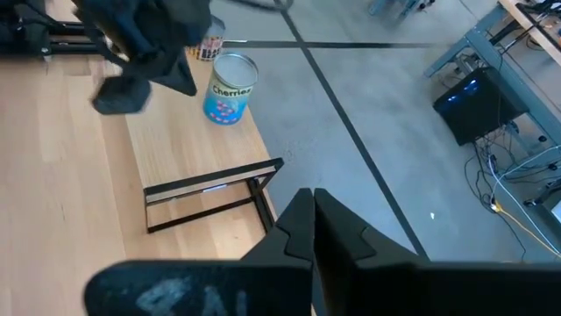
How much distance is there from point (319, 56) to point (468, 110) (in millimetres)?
1400

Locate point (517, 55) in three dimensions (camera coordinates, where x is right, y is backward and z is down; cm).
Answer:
(221.9, -260.4, -93.7)

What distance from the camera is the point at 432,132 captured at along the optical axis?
8.169 feet

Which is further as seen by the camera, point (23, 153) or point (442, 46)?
point (442, 46)

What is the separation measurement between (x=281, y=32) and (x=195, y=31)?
2292 mm

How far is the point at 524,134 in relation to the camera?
256.3 cm

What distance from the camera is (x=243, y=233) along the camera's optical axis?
1.781ft

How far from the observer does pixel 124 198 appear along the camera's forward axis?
49.3 centimetres

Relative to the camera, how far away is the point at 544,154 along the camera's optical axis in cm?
233.4

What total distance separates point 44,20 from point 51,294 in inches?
20.36

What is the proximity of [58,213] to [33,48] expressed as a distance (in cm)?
33.3

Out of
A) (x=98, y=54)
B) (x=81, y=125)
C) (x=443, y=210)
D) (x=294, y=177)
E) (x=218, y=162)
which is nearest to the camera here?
(x=218, y=162)

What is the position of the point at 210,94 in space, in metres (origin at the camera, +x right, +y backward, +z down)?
(-0.107, -0.430, -0.094)

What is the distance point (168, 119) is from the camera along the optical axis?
17.17 inches

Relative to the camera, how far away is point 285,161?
1728mm

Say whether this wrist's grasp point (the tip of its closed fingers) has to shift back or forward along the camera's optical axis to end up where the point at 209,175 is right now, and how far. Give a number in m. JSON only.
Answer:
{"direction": "forward", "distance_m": 0.271}

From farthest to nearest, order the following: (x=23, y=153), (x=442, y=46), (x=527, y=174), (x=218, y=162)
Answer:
(x=442, y=46), (x=527, y=174), (x=23, y=153), (x=218, y=162)

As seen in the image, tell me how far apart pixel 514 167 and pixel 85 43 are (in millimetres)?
3175

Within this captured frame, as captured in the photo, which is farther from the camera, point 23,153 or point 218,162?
point 23,153

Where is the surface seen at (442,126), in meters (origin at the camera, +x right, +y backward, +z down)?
(1.500, -2.596, -0.271)

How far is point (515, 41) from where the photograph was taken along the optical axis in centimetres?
239.0

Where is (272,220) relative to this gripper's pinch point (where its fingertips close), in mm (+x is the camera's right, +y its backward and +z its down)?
(-27, -446, 109)

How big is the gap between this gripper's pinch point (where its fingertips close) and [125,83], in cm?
23.4

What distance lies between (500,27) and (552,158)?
3.967 ft

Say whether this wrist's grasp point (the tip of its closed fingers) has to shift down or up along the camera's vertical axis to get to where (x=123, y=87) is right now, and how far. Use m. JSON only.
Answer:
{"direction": "up", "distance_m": 0.082}

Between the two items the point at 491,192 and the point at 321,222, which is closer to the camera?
the point at 321,222

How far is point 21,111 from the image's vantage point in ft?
1.635
